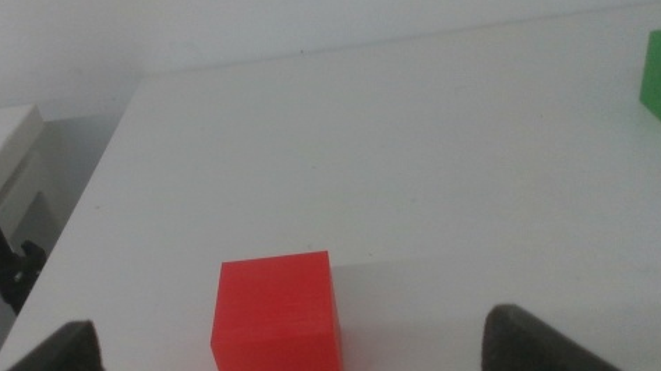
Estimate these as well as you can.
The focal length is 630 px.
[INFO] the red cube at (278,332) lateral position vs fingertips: 0.3 centimetres to the left
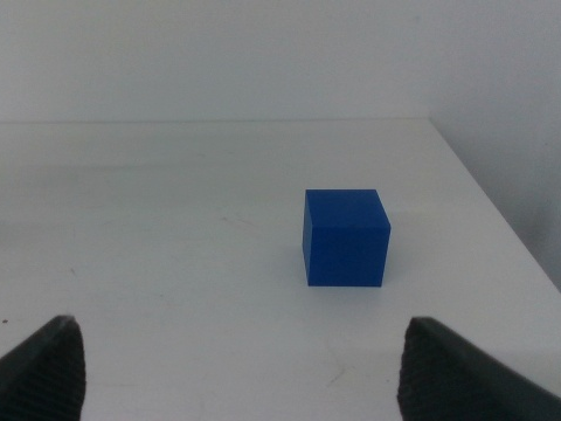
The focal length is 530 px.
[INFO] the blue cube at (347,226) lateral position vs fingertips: 7.9 centimetres to the right
